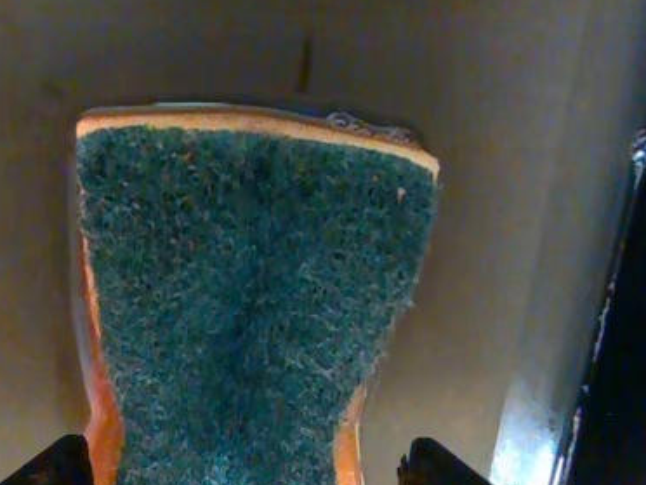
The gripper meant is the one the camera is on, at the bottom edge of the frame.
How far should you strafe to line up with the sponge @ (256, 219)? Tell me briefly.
Estimate: 0.002 m to the right.
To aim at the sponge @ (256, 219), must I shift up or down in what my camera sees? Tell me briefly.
Shift up, then it points at the sponge @ (256, 219).
